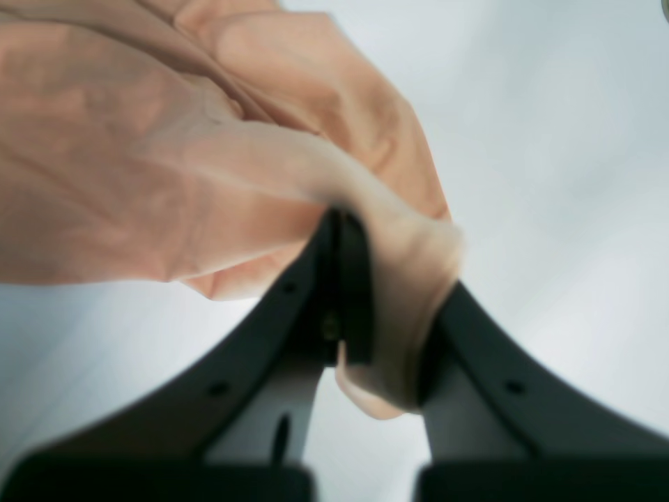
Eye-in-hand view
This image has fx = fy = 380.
**How far does pixel 435,372 lie from the point of view of this shot (cm)?**
7.9 cm.

**Depth reading at pixel 575,263 (cm)?**
29.3 cm.

**Distance of pixel 528,256 relative to pixel 435,372 (cm)?**
25.5 cm.

**Distance between pixel 575,263 and pixel 500,254 please
[cm]**
6.4 cm.

**Tell me how far into the scene pixel 35,411 sits, measured from the camera. [cm]**
28.6 cm.

**How far is pixel 500,254 from where the picture was taken (cm)?**
29.4 cm.

